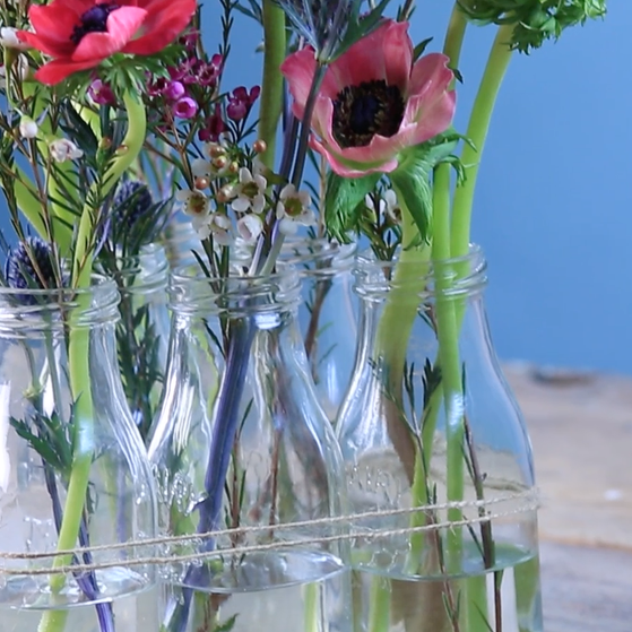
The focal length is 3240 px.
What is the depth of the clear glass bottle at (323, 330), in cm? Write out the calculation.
Opposite edges: (324, 239), (330, 422)
Real size ≈ 5.9 cm
Apparent size = √((330 - 324)² + (422 - 239)²) = 183 px
Depth = focal length × real size / apparent size = 3240 × 5.9 / 183 = 104.5 cm
